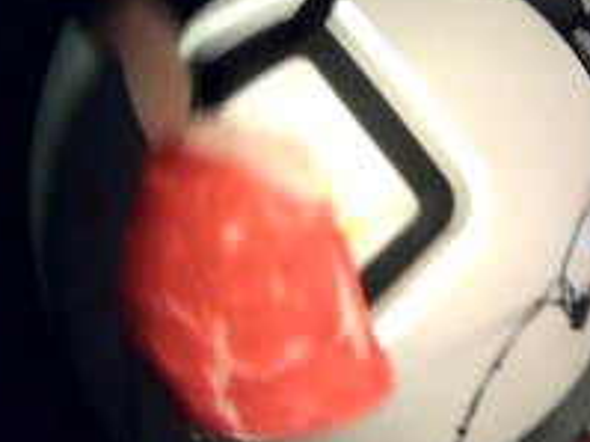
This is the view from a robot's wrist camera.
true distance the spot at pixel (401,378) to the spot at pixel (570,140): 55cm
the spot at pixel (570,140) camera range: 23cm
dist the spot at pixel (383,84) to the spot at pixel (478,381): 46cm
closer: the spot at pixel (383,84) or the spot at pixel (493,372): the spot at pixel (383,84)
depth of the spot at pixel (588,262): 23cm
